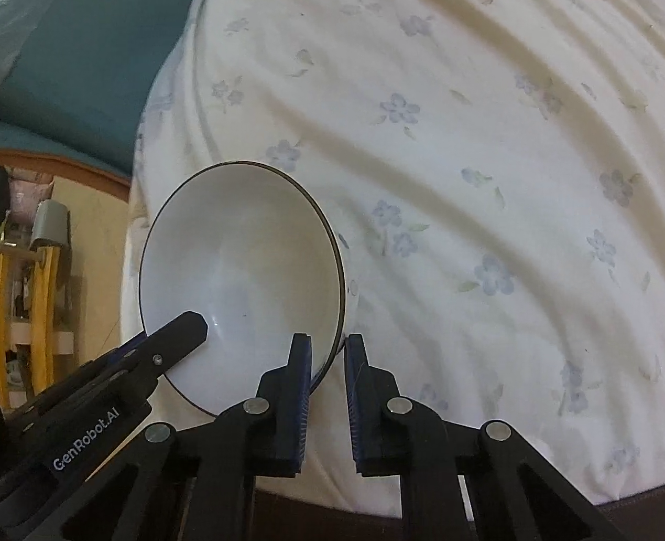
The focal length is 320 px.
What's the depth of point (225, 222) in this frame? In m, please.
~0.155 metres

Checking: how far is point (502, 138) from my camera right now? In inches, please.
~6.0 inches

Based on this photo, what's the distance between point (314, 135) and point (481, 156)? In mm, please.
~100 millimetres

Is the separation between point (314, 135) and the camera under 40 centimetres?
Yes

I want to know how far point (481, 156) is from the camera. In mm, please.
~157 millimetres

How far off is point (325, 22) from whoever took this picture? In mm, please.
~191 millimetres

